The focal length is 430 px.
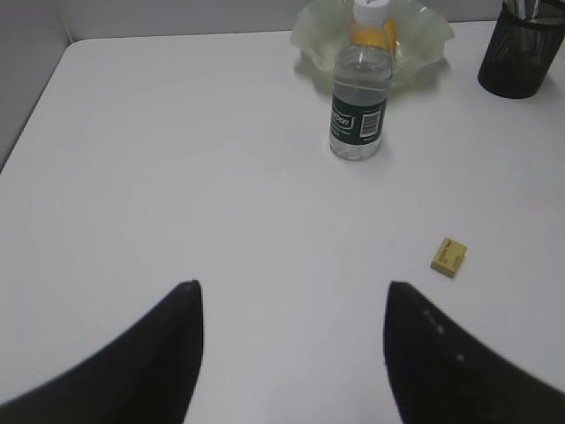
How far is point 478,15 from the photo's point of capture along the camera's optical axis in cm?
69.2

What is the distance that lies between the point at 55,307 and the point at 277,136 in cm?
29.2

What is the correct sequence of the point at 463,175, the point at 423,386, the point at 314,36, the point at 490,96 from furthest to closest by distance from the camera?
1. the point at 314,36
2. the point at 490,96
3. the point at 463,175
4. the point at 423,386

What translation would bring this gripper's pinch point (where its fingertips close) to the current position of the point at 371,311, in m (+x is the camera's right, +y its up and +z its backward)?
(0.072, -0.063, -0.251)

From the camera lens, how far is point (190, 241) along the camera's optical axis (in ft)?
1.381

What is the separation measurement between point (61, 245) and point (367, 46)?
348 millimetres

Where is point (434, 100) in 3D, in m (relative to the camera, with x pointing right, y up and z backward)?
(0.196, 0.124, -0.564)

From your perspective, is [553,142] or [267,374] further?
[553,142]

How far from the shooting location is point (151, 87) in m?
0.592

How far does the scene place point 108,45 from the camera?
2.182 feet

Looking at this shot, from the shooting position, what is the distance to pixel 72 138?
524 mm

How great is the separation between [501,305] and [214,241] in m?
0.262

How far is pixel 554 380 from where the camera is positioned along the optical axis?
0.330m

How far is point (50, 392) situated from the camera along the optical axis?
2.71 inches

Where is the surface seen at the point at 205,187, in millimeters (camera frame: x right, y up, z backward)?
(-84, 9, -468)

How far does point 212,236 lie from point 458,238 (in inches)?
9.36

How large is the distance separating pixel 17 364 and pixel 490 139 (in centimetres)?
52.1

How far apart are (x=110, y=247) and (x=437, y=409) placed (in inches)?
15.20

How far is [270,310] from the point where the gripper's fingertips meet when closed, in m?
0.260

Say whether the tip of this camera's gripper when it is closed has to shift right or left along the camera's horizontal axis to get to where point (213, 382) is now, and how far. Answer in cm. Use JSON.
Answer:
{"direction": "left", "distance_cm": 5.6}

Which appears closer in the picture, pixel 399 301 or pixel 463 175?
pixel 399 301

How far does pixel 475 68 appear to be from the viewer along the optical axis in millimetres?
610

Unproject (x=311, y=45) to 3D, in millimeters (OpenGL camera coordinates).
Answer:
(40, 210, -607)

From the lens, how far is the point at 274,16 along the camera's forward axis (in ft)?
2.192

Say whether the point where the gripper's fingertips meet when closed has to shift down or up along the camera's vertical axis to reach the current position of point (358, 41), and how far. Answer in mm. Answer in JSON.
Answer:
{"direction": "up", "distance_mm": 182}

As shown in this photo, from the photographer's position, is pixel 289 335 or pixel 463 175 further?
pixel 463 175

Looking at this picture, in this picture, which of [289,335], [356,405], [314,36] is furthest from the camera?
[314,36]
